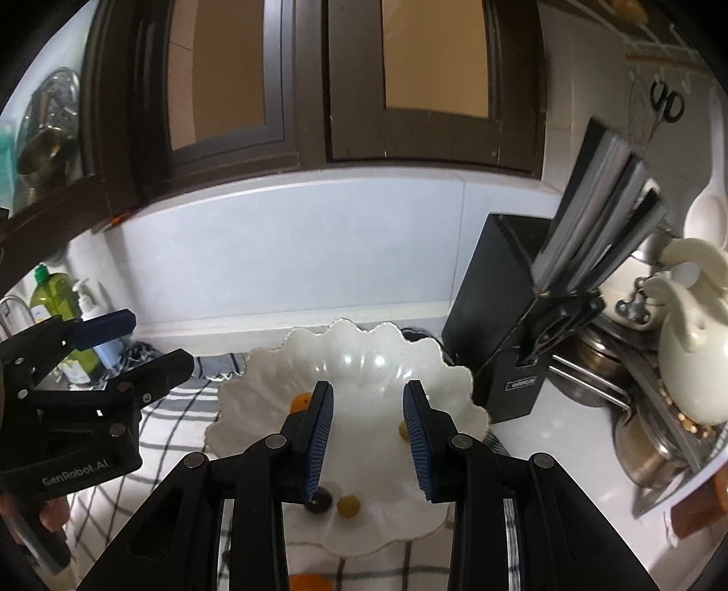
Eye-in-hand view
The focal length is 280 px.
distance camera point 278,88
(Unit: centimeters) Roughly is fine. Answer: 33 cm
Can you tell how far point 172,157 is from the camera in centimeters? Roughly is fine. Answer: 37 cm
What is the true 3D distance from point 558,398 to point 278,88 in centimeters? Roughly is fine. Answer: 65 cm
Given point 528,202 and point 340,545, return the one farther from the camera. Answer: Point 528,202
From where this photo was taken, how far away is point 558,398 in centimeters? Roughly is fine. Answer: 33 cm
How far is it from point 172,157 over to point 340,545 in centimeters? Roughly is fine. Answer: 61 cm
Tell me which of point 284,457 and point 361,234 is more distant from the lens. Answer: Point 361,234
